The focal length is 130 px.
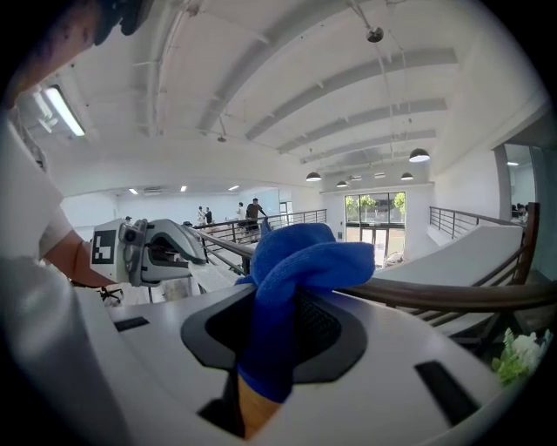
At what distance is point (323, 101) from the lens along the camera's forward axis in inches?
93.05

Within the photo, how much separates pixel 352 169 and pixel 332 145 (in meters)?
2.25

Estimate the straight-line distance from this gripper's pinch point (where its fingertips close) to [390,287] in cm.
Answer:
46.2

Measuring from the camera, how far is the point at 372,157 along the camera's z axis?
4621 mm

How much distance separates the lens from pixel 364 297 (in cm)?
38.4

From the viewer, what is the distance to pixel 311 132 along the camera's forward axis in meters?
3.85

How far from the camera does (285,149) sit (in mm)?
4741

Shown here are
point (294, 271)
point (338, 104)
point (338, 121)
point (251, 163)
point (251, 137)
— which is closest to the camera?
point (294, 271)

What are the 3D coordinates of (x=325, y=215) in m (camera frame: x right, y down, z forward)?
(2.765, -0.308, 7.448)

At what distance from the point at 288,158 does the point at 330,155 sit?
1.76 meters

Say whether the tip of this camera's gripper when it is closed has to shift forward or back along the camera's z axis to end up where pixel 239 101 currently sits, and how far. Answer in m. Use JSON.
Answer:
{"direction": "forward", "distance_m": 2.155}

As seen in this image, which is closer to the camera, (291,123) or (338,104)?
(338,104)

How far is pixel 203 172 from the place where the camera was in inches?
131.85

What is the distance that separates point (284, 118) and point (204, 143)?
234.9 cm

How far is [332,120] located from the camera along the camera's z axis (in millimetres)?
3119

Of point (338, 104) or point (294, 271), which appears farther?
point (338, 104)

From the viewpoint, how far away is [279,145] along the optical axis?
15.534 ft

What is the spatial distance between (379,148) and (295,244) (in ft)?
19.96

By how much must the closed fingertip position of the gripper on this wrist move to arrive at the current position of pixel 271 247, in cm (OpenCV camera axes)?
(0.0, -3.0, 0.6)

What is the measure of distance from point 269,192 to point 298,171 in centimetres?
173.8

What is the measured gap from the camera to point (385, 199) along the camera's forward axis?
219.88 inches

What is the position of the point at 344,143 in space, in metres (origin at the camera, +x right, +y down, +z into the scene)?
(2.433, -2.884, 4.182)

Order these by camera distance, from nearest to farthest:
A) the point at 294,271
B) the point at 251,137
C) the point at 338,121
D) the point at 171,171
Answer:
the point at 294,271
the point at 171,171
the point at 338,121
the point at 251,137

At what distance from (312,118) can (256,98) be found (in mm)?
1680

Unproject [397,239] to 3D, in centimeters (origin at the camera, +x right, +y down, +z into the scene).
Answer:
(609.0, 93.9, 537.7)

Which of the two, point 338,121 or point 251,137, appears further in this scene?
point 251,137

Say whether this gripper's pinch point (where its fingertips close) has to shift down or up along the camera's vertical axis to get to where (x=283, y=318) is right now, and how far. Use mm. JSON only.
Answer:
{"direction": "down", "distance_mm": 26}
